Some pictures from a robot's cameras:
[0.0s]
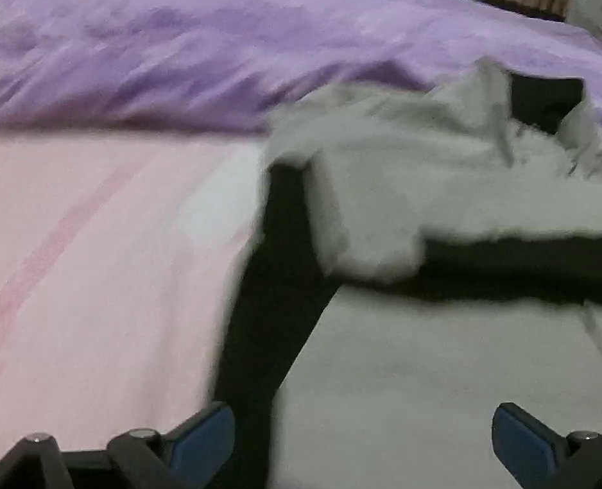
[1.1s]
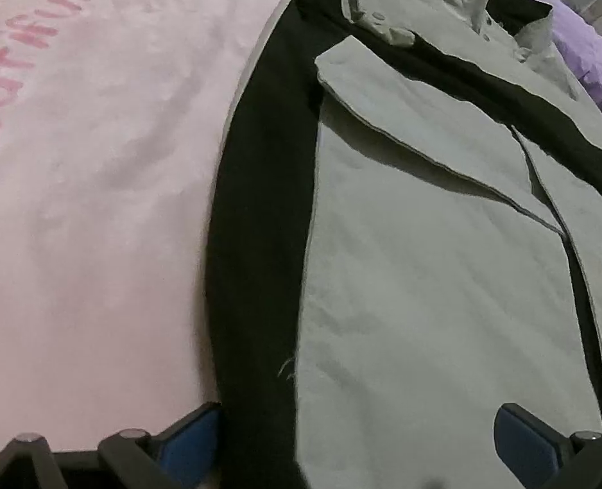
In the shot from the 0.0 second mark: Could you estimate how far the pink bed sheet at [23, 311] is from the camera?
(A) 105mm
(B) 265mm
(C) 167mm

B

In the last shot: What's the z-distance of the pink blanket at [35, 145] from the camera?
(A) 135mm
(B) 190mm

B

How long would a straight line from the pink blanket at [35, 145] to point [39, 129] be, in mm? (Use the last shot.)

11mm

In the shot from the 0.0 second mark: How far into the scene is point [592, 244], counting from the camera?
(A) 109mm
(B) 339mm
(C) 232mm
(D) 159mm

B

